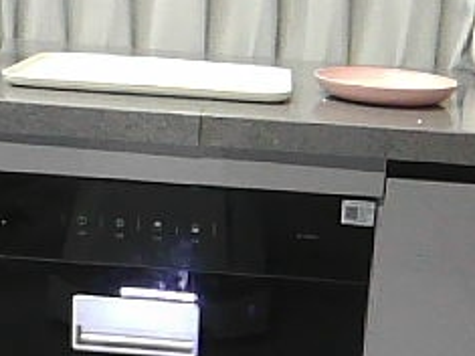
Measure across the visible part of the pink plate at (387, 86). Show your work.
True size: about 17.5 cm
Edges: (319, 81), (452, 91)
Size in the image = sqrt((452 - 319)^2 + (91 - 81)^2) = 133 px
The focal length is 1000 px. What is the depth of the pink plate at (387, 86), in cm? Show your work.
Distance from the camera = focal length * true size / size in the image = 1000 * 17.5 / 133 = 131.6 cm
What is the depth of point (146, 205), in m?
1.233
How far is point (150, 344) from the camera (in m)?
1.293
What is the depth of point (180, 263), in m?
1.256
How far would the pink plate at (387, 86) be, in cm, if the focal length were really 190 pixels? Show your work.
Distance from the camera = focal length * true size / size in the image = 190 * 17.5 / 133 = 25.0 cm
